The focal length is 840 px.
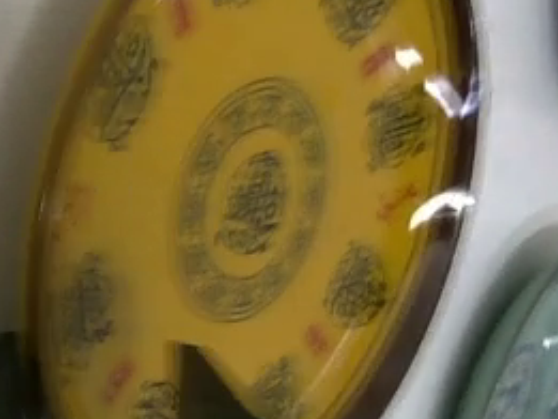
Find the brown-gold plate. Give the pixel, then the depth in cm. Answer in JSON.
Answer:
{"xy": [268, 159], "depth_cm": 18.7}

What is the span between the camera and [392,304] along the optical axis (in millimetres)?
242

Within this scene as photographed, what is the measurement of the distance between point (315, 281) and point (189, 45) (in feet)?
0.256

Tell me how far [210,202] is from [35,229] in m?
0.044

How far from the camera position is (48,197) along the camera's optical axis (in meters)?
0.140

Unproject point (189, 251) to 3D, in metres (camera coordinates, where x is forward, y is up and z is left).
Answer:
(0.172, -0.009, 0.019)

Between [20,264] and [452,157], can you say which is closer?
[20,264]

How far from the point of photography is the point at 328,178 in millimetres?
207

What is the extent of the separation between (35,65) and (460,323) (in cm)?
20.9

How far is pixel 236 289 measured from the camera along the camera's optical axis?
188 mm

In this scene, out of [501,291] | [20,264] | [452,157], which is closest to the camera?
[20,264]

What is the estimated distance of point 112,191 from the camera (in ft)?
0.493

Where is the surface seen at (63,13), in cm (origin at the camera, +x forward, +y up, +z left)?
(13.9, 3.3, 3.6)

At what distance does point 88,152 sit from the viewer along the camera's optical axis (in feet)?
0.470

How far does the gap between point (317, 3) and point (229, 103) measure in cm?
3.2

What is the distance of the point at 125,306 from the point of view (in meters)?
0.159

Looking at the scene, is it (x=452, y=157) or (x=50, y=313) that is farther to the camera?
(x=452, y=157)

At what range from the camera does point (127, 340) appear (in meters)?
0.161
